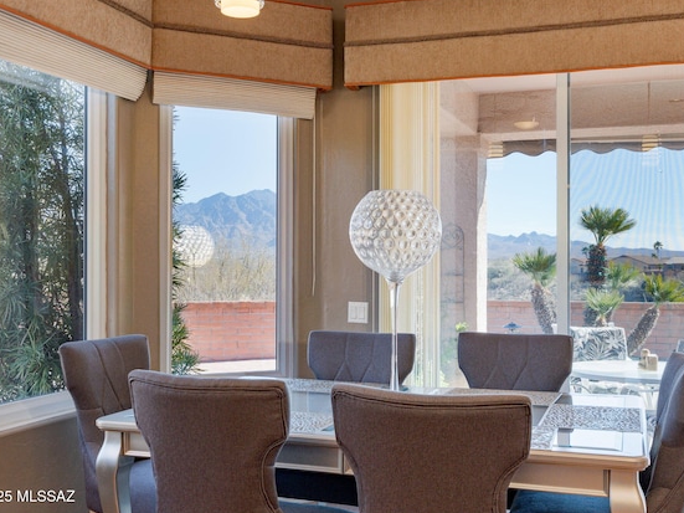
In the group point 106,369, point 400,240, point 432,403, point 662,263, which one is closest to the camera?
point 432,403

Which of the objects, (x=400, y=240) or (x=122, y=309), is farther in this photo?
(x=122, y=309)

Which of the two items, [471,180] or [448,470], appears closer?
[448,470]

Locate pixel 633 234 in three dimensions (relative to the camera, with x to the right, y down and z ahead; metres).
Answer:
(1.31, -0.10, 3.54)

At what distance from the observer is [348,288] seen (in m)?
3.93

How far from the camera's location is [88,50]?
321 cm

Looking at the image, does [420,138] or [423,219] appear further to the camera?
[420,138]

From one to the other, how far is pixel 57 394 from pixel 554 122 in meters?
2.47

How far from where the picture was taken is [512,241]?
12.3 ft

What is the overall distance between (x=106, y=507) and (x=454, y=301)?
1996 millimetres

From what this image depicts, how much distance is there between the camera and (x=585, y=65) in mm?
3428

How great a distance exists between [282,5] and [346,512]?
8.01ft

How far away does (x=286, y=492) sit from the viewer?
3.03 metres

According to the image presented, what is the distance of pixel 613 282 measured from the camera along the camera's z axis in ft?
11.7

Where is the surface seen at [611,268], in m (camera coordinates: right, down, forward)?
(1.22, 0.06, 3.57)

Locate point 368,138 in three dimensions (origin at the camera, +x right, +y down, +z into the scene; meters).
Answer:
(0.13, -0.58, 3.92)

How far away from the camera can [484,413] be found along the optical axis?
1650 mm

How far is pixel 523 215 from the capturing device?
3733mm

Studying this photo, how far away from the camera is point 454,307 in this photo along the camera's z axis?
12.6ft

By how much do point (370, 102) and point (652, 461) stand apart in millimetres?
2283

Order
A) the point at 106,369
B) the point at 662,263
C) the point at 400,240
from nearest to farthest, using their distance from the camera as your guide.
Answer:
the point at 400,240 → the point at 106,369 → the point at 662,263

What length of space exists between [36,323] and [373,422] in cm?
189

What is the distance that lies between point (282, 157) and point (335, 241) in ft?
1.64
